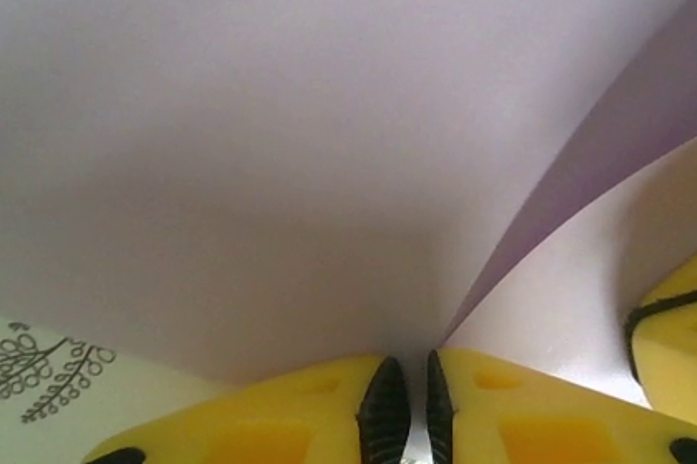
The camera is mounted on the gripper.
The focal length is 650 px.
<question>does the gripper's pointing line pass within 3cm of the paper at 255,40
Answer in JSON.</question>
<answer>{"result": false}</answer>
